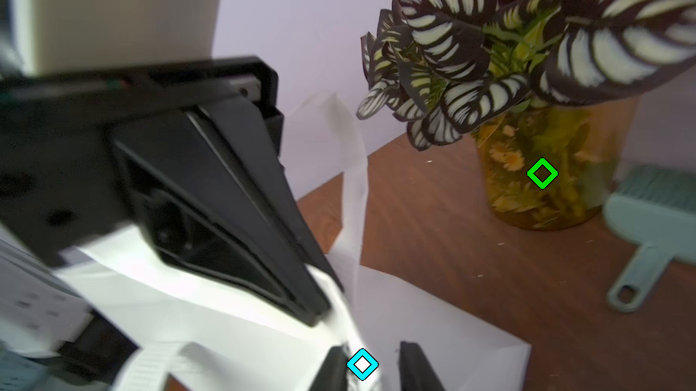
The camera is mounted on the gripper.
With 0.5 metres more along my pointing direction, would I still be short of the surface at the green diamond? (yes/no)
no
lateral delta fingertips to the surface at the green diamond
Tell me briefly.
Something like 0.193 metres right.
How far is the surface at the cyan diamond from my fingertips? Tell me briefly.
About 0.019 metres from the surface at the cyan diamond.
